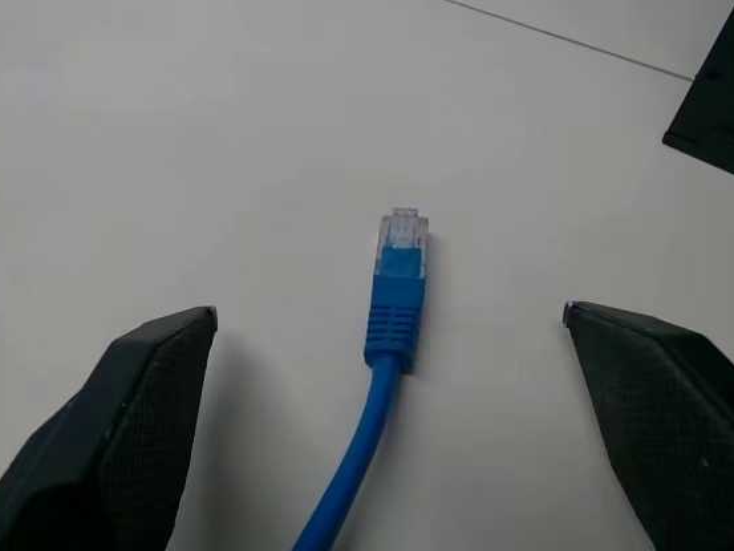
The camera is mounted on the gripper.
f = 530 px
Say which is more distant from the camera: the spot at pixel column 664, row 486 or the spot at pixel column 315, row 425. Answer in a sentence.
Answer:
The spot at pixel column 315, row 425 is the more distant one.
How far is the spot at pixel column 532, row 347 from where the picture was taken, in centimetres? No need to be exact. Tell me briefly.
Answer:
11 cm.
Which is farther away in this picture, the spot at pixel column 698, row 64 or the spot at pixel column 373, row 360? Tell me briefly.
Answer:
Probably the spot at pixel column 698, row 64.
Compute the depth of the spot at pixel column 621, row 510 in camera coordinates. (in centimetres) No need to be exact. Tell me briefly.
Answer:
9 cm, roughly.
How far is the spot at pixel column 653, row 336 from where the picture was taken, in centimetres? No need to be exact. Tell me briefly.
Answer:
8 cm.
